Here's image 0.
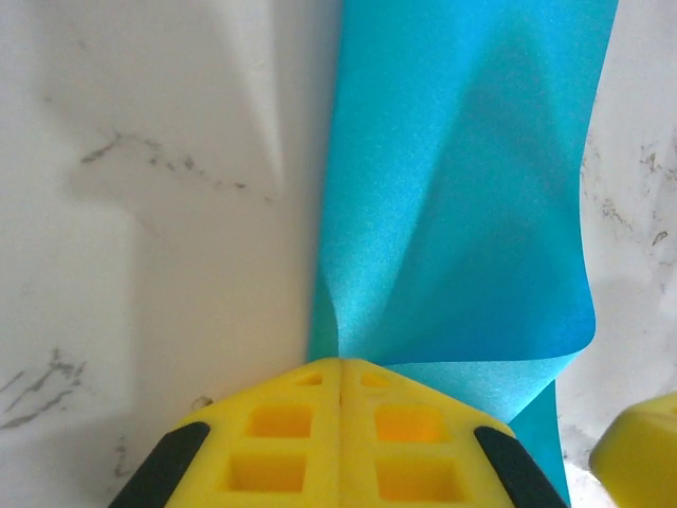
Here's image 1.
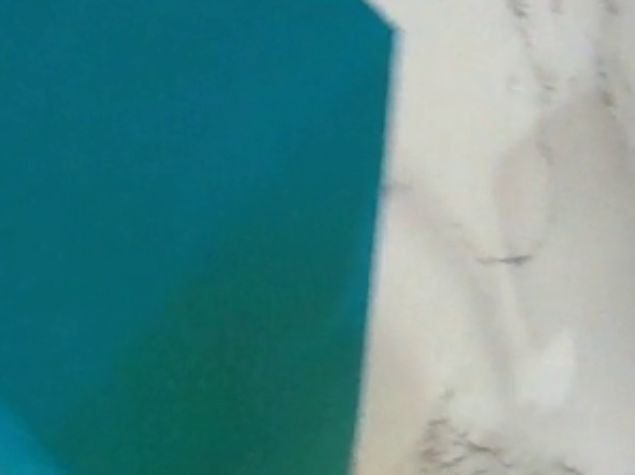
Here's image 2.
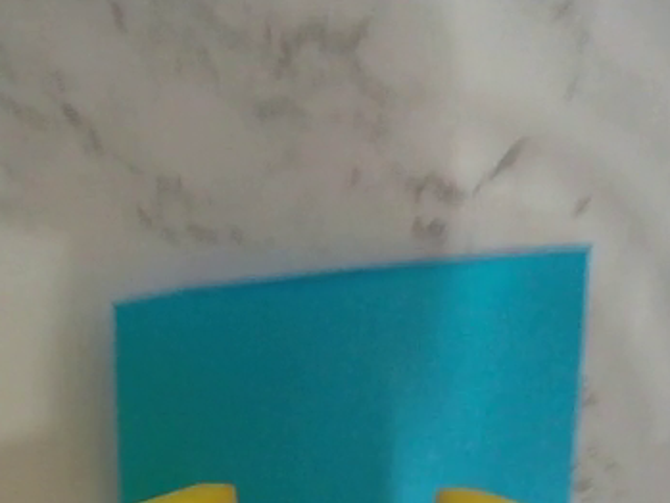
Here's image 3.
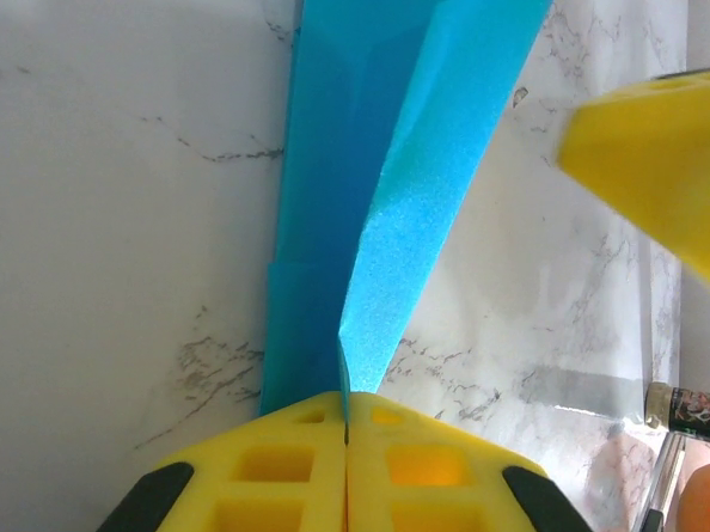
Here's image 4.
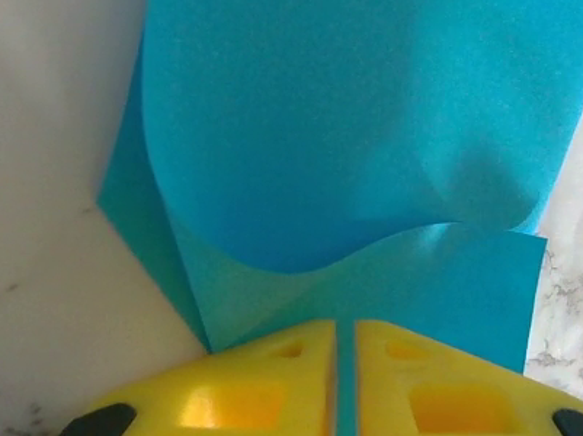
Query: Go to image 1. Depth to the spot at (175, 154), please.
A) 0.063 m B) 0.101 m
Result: B
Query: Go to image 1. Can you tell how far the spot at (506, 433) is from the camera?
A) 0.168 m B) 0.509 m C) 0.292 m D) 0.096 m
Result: A
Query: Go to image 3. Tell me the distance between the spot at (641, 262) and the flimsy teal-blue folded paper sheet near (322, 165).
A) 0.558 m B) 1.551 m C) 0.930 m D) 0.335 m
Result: D
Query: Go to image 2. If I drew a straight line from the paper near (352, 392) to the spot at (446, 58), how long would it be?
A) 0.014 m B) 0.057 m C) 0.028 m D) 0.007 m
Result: B
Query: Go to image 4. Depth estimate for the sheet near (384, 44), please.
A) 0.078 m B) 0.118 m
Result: A
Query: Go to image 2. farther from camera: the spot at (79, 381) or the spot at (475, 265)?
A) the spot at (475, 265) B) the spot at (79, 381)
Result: A
